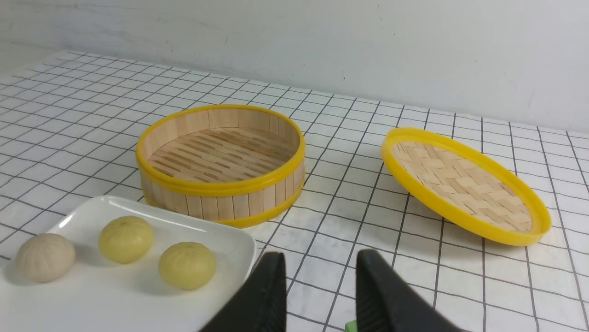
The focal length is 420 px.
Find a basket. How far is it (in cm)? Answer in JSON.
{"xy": [219, 153], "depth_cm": 60.7}
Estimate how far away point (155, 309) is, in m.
0.403
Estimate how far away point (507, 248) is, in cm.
49.1
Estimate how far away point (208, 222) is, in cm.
48.0
